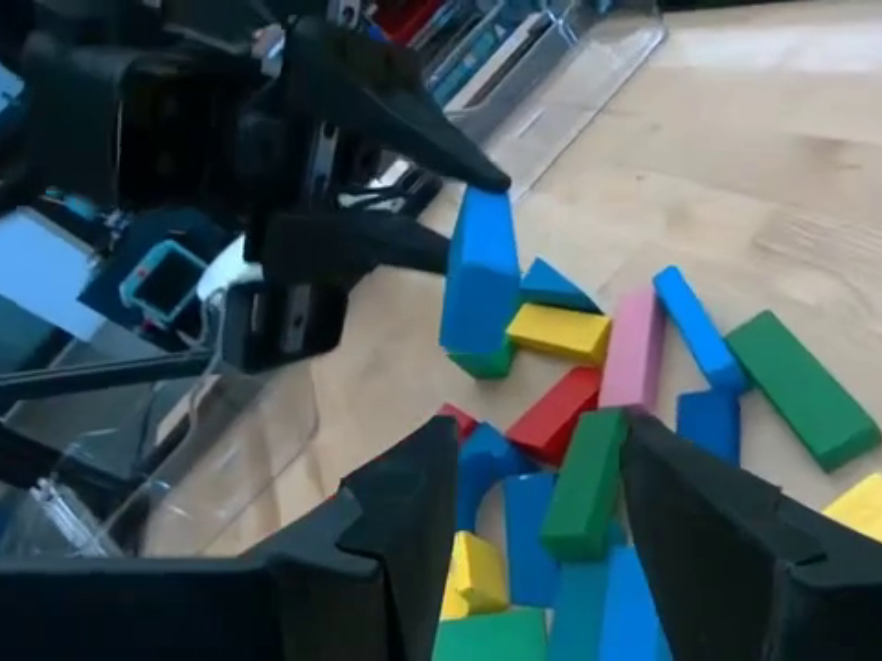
If a detector's box for the blue block at pixel column 717, row 364 landed squarely on the small yellow block at pixel column 877, row 511, is the box displaced to the left or right of where it belongs?
Right.

If the blue block at pixel column 717, row 364 is handed over to where the small yellow block at pixel column 877, row 511 sits, which way does it travel in the image, right or left?
Right.

